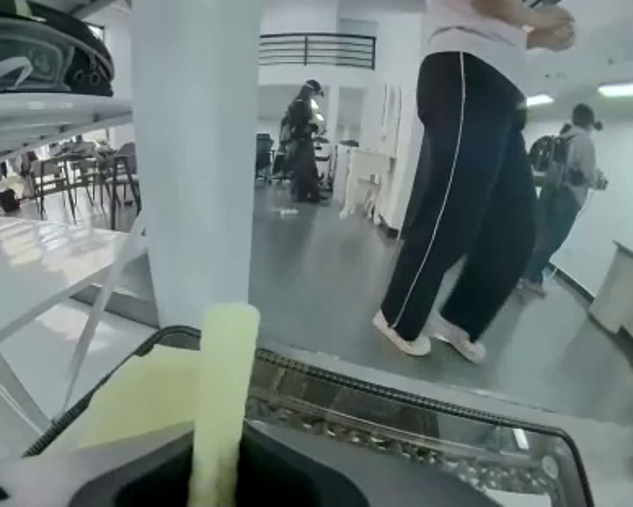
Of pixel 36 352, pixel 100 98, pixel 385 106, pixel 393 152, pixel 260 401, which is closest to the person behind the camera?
pixel 260 401

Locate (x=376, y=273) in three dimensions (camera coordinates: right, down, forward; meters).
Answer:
(0.436, 0.135, 1.880)

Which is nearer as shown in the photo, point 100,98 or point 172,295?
point 100,98

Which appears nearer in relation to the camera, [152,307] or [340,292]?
[152,307]

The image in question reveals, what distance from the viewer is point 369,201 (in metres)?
3.10

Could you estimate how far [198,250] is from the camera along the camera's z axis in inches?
22.54

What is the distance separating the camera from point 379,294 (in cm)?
163.4

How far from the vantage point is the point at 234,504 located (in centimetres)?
6.2

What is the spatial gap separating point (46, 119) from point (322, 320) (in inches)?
54.73

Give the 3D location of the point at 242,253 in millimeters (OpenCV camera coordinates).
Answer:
(-227, -4, 751)

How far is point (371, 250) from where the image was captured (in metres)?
2.24

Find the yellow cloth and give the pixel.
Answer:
(149, 392)

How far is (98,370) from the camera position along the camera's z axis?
59.6 centimetres

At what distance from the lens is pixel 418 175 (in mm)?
2297

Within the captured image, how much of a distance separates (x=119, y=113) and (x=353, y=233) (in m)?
2.19

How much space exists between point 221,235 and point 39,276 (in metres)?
0.51

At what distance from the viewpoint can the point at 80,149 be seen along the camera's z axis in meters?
2.04

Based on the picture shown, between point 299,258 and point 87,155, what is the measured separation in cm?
283.7
